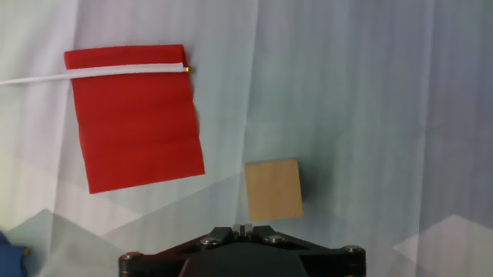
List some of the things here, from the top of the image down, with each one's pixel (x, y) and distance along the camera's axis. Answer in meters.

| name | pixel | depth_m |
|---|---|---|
| red fabric pouch | [135, 129] | 0.421 |
| wooden block | [273, 189] | 0.370 |

